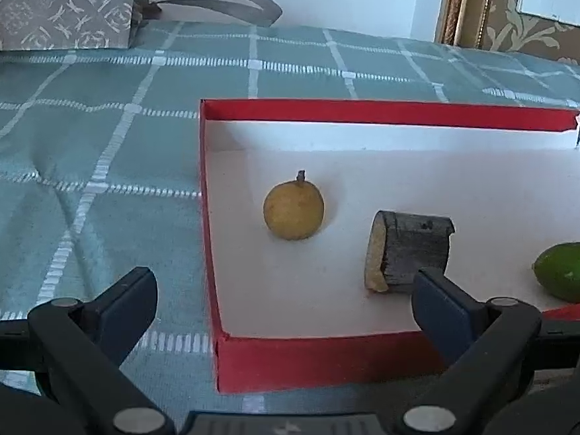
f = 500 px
Query: To get to the round yellow fruit seen at (291, 207), must the red box seen at (520, 180) move right or left in the picture? Format: JSON
Result: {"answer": "left"}
Query: Is the width of the round yellow fruit seen at (291, 207) under 10 millimeters? Format: JSON
Result: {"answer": false}
